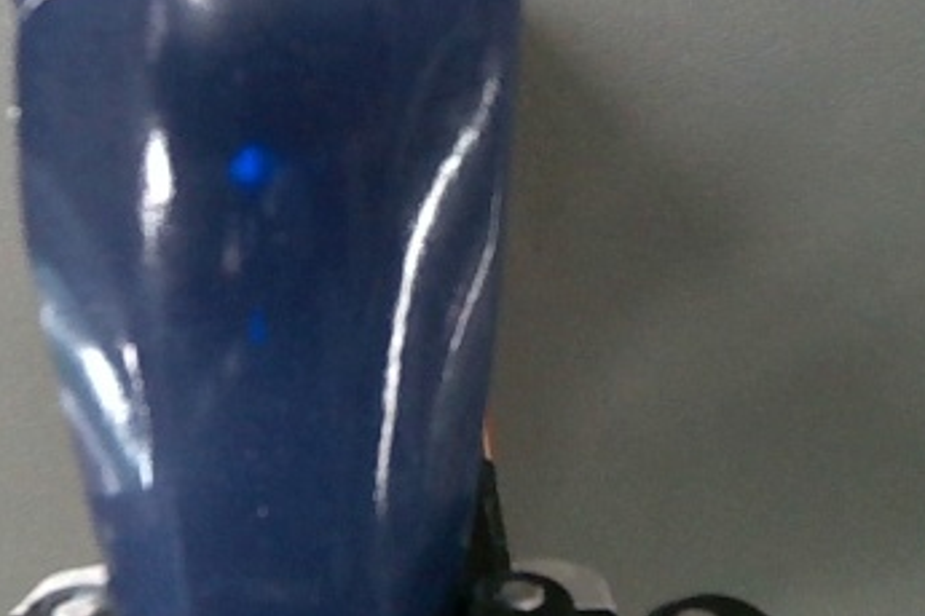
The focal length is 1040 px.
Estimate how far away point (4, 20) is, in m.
0.201
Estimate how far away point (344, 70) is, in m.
0.092
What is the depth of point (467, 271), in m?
0.100
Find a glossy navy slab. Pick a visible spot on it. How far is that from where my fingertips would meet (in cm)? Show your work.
Where the fingertips would meet: pixel (332, 496), depth ≈ 16.3 cm
Glossy navy slab: pixel (269, 143), depth ≈ 9.0 cm
Forward = object depth - fingertip depth = 9.0 - 16.3 = -7.3 cm
Right of the fingertips ≈ 0.0 cm
Down from the fingertips ≈ -5.4 cm
Total distance = √(forward² + right² + down²) = √((-7.3)² + 0.0² + (-5.4)²) = 9.1 cm
